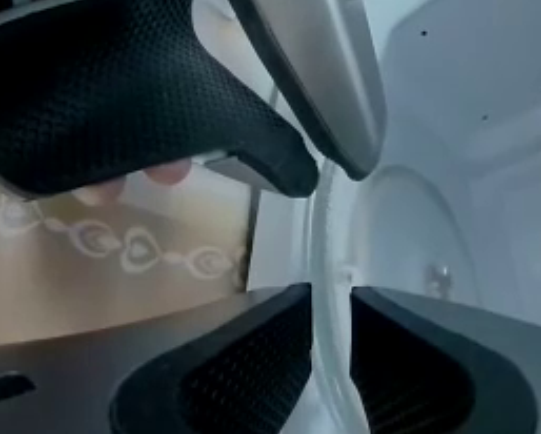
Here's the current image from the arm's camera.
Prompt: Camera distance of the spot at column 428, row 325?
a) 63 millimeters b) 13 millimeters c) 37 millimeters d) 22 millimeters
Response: a) 63 millimeters

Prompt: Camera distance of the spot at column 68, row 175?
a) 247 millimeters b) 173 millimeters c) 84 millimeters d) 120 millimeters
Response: c) 84 millimeters

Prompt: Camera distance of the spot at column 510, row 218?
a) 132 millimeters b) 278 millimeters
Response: b) 278 millimeters

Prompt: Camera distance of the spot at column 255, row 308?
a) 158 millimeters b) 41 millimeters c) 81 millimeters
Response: c) 81 millimeters

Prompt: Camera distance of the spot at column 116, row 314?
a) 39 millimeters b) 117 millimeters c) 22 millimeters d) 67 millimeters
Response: b) 117 millimeters

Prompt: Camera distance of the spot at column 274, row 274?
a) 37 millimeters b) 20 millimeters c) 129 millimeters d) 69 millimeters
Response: c) 129 millimeters

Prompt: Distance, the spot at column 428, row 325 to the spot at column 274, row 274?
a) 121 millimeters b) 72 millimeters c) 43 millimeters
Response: b) 72 millimeters

